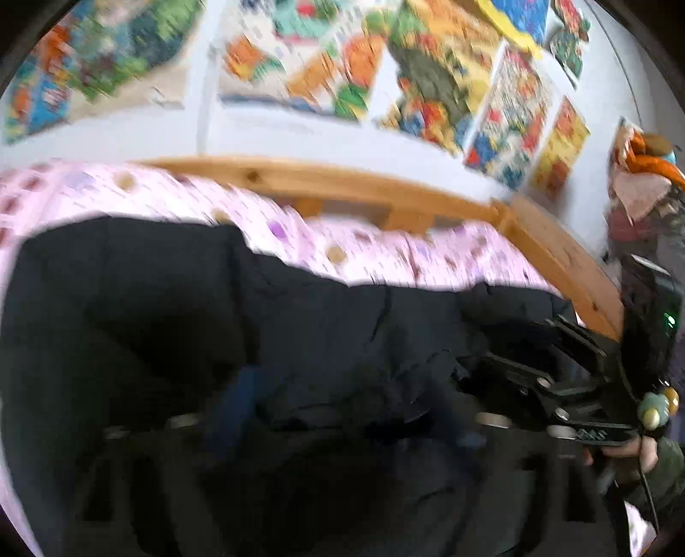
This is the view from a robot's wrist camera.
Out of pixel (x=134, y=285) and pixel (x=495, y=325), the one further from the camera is pixel (x=495, y=325).
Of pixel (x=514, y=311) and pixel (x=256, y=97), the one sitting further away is pixel (x=256, y=97).
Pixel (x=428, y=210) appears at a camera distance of 19.8in.
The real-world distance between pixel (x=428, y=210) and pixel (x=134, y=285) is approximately 20.7in.
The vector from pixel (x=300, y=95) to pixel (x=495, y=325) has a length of 17.0in.
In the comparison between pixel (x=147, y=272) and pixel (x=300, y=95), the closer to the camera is pixel (x=147, y=272).
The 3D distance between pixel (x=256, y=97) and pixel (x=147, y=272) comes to 15.2in.
